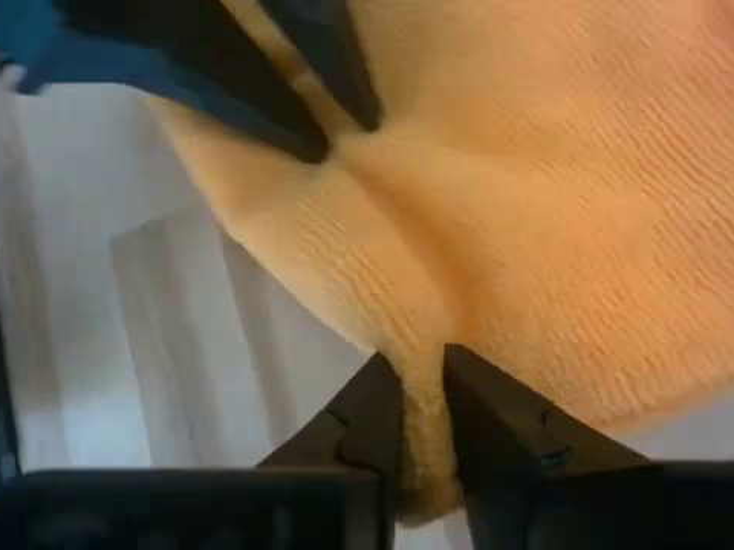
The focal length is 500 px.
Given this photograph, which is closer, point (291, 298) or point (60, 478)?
point (60, 478)

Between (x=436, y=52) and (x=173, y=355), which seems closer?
(x=436, y=52)

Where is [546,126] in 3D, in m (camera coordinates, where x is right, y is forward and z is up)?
(0.046, 0.126, 0.038)

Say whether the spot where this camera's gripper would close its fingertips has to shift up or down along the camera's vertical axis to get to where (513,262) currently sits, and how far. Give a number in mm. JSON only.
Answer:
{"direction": "up", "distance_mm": 22}

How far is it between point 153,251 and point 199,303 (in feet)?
0.091

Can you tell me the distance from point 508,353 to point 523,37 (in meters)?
0.083

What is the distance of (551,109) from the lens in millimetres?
127

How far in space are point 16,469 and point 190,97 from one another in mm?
157

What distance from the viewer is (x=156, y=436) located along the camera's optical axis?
0.554ft

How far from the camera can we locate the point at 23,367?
18.8 cm

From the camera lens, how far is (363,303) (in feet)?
0.365

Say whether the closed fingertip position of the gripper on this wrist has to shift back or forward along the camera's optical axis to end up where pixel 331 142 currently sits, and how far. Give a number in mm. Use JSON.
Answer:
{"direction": "forward", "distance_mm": 29}

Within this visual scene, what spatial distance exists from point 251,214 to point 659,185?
0.330ft

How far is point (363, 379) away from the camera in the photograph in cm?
8.5

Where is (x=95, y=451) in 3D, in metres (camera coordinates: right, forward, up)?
(-0.096, 0.174, -0.062)

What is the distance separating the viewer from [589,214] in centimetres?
12.0

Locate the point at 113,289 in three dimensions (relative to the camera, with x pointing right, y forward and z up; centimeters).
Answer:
(-9.3, 18.2, -0.5)

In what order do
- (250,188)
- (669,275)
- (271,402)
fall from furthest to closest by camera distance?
(271,402) > (250,188) > (669,275)

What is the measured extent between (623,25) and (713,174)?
45 millimetres

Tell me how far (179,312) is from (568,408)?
0.419 feet

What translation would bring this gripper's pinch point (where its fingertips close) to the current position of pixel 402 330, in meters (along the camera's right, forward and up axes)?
(-0.004, -0.002, 0.007)

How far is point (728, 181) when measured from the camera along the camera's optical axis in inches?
4.47

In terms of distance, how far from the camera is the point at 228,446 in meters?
0.161

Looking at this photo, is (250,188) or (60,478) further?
(250,188)

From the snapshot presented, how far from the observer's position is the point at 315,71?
0.130m

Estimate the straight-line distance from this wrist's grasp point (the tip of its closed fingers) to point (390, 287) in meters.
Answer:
0.018

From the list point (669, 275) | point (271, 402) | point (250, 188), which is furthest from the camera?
point (271, 402)
